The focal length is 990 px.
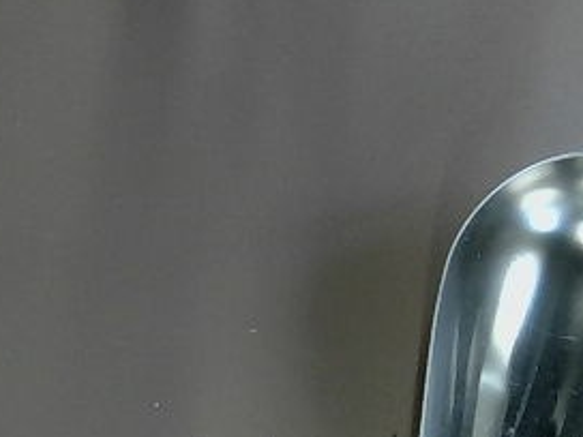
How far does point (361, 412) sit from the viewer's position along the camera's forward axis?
0.352m

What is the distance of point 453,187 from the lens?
36.2 cm

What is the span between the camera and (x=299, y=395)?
0.353 m

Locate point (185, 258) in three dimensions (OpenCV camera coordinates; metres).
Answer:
(-0.038, 0.014, 0.359)

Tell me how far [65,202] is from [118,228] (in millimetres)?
22

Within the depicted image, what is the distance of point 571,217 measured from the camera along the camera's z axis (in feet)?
1.072

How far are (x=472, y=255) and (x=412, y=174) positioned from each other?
0.050 m

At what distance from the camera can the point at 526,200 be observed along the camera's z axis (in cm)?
32.2

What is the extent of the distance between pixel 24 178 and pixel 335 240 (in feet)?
0.377

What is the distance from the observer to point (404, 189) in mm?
362

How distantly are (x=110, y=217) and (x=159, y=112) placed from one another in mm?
42

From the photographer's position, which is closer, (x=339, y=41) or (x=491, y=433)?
(x=491, y=433)

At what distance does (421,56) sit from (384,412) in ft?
0.425

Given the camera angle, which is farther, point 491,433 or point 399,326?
point 399,326

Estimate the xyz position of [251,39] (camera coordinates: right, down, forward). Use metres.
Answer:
(-0.014, -0.064, 0.369)

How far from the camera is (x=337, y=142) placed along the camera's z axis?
0.364 m

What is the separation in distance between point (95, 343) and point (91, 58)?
10.4 cm

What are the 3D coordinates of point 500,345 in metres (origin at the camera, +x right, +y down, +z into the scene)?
(0.070, 0.043, 0.332)

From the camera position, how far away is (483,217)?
1.049 feet

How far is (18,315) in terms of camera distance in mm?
356
